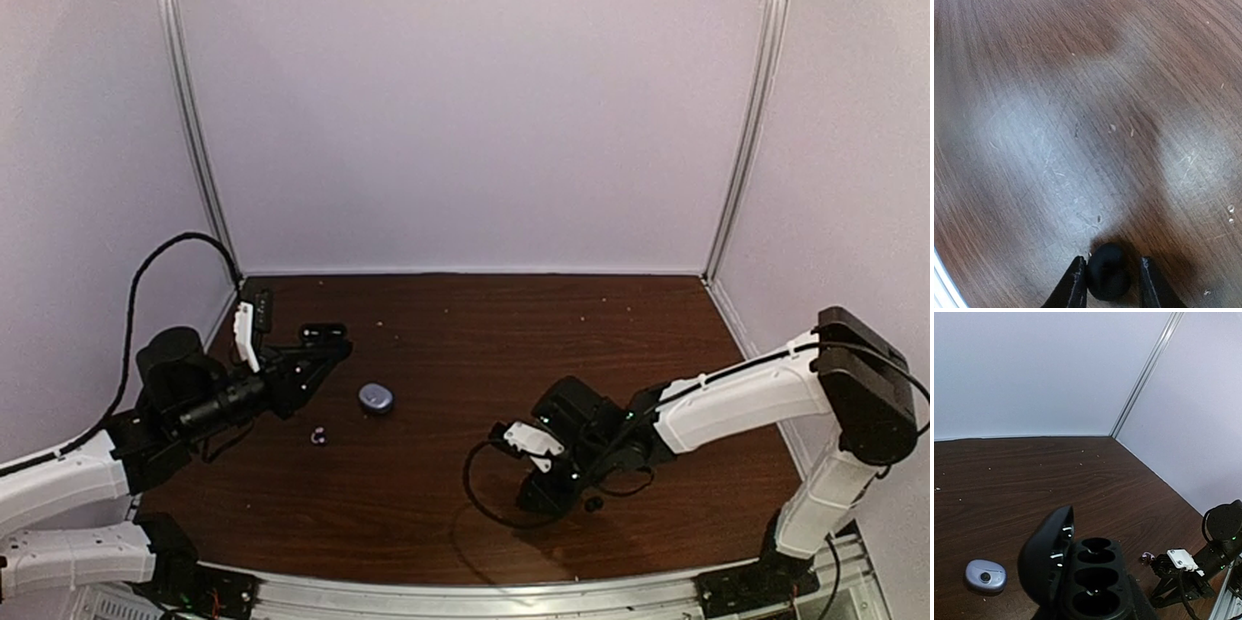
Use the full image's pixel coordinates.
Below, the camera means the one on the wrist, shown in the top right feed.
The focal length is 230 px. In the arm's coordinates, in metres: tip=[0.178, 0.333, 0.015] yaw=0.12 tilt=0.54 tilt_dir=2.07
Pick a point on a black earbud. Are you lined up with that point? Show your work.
Black earbud: pixel (1107, 272)
Spot straight below the gripper: (1112, 267)
Error right in the picture ≈ -0.002 m
Error up in the picture ≈ -0.001 m
Picture right, in the arm's axes = (cos(yaw), sin(yaw)) = (cos(0.12), sin(0.12)) = (0.993, 0.120)
Picture up, in the arm's axes = (-sin(yaw), cos(yaw)) = (-0.120, 0.993)
Move = error right × picture right + error up × picture up = -0.002 × (0.993, 0.120) + (-0.001) × (-0.120, 0.993) = (-0.002, -0.001) m
New position = tip + move = (0.178, 0.333) + (-0.002, -0.001) = (0.176, 0.332) m
Length of the move = √((-0.002)² + (-0.001)²) = 0.002 m
Lined up (within 0.02 m)? 0.002 < 0.02, so yes
